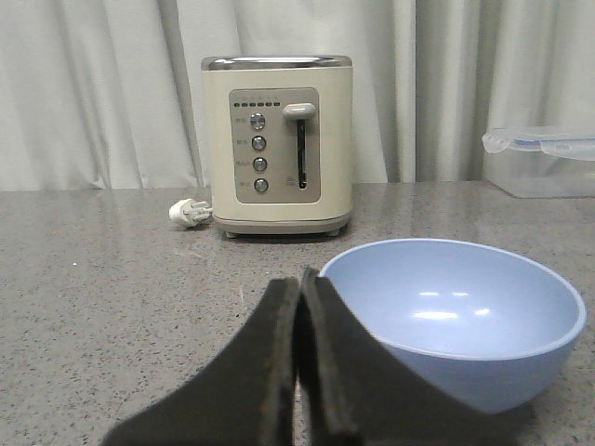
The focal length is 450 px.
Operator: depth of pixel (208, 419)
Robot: ~6.1 cm
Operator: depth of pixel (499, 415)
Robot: ~23.2 cm
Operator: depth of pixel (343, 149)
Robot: ~44.3 cm
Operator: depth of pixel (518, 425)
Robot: ~22.5 cm
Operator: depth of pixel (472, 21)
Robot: ~63.5 cm
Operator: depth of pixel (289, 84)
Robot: ~41.4 cm
